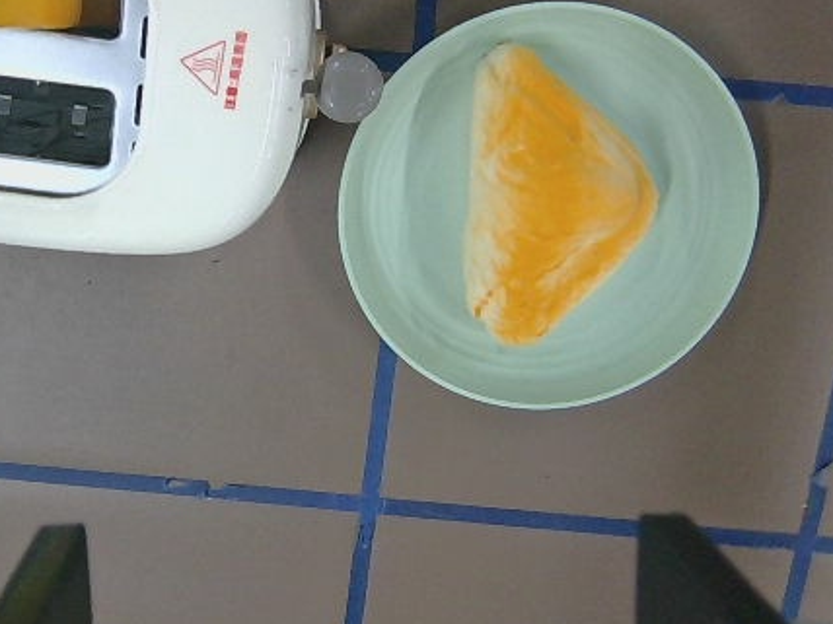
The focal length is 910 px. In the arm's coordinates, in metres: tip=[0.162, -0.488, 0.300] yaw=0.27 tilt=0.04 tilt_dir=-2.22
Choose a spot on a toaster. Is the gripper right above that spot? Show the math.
Toaster: at (141, 133)
Where the gripper would land: (332, 246)
Offset right in the picture ≈ -0.062 m
Offset up in the picture ≈ 0.067 m
Picture right, in the arm's axes = (cos(yaw), sin(yaw)) = (cos(0.27), sin(0.27)) = (0.964, 0.267)
Picture up, in the arm's axes = (-sin(yaw), cos(yaw)) = (-0.267, 0.964)
Move = offset right × picture right + offset up × picture up = -0.062 × (0.964, 0.267) + 0.067 × (-0.267, 0.964) = (-0.078, 0.048) m
Target = tip + move = (0.162, -0.488) + (-0.078, 0.048) = (0.084, -0.440) m
Distance to move = √((-0.078)² + 0.048²) = 0.092 m
Lined up (within 0.02 m)? 0.092 ≥ 0.02, so no
